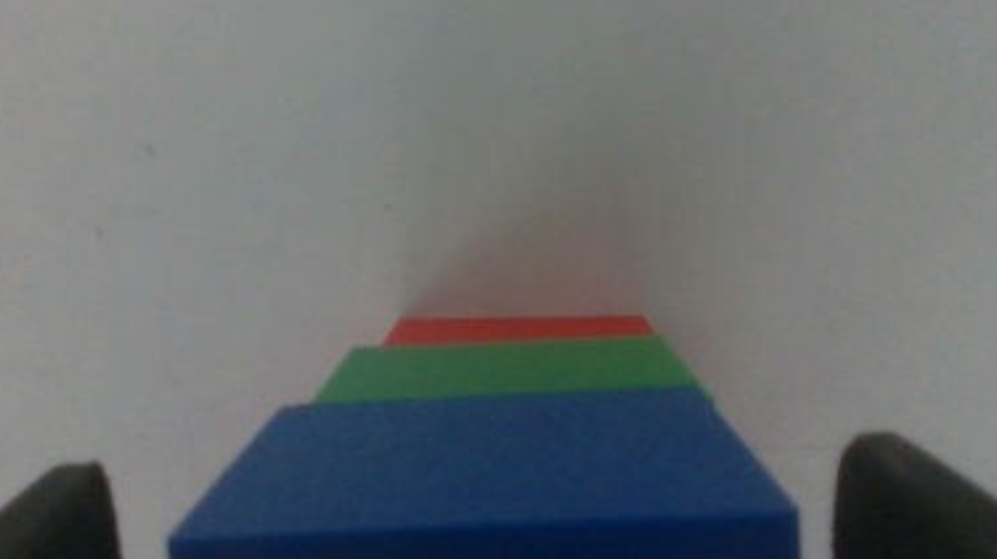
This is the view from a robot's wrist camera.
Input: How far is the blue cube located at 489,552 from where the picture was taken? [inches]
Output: 4.7 in
